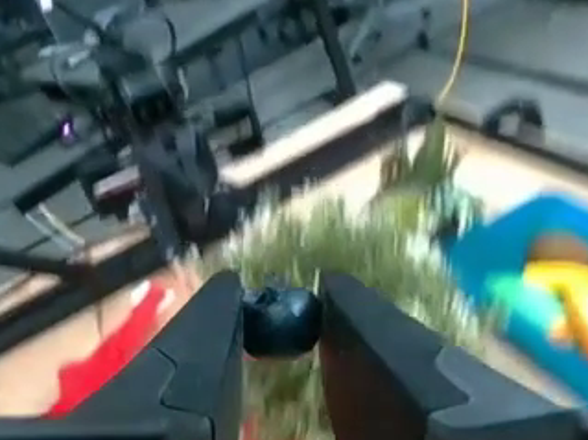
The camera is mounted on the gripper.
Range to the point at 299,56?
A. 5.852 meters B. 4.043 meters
B
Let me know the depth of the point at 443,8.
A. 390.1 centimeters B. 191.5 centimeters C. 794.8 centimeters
A
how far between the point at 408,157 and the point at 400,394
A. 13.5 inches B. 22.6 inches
B
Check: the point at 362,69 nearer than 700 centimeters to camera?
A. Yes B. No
A
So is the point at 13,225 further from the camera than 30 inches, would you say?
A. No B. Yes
B
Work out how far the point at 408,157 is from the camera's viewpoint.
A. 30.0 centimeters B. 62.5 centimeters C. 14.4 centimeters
B
